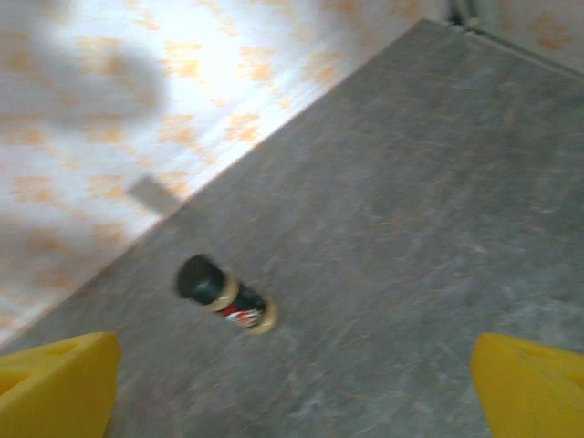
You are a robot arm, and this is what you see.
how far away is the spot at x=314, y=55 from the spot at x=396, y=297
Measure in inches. 13.9 inches.
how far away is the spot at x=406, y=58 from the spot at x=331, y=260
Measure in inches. 11.8 inches.
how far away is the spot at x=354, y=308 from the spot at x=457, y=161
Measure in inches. 6.9 inches.
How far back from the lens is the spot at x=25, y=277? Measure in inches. 23.3 inches.
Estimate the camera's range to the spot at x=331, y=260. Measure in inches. 14.3 inches.
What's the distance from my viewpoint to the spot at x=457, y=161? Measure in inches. 13.6 inches.
